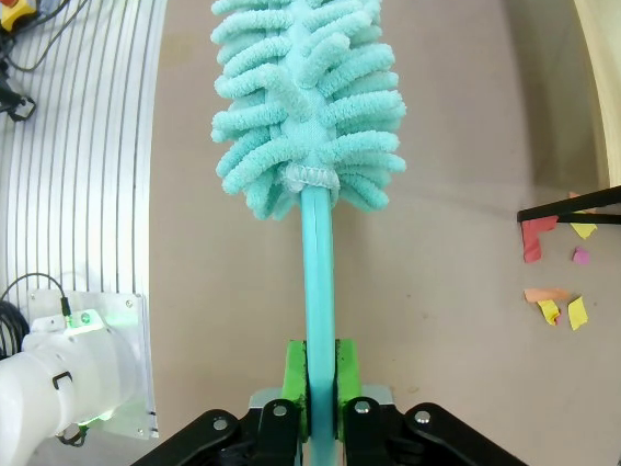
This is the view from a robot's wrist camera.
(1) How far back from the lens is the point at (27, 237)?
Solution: Roughly 62.9cm.
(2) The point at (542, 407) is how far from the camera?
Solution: The point at (542, 407) sits about 33.3cm away.
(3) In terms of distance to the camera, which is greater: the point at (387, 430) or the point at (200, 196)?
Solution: Looks like the point at (200, 196).
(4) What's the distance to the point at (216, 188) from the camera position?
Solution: Roughly 41.3cm.
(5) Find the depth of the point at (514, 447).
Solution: The camera is 33.7cm from the point at (514, 447).
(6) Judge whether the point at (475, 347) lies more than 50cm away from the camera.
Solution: No.
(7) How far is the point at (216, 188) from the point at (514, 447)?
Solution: Around 42.0cm.
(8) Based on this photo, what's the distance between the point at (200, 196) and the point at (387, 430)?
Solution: Close to 35.8cm.
